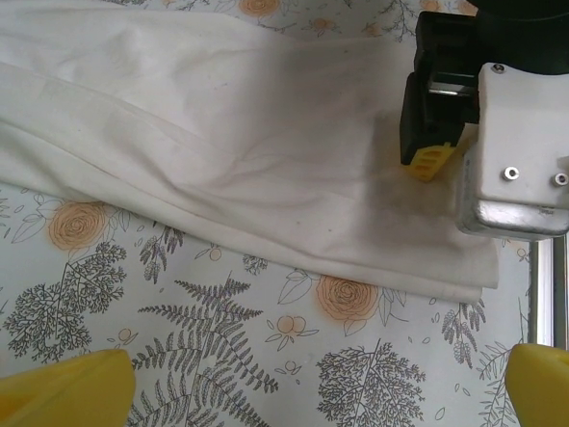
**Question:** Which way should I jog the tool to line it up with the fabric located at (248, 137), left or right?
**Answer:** Left.

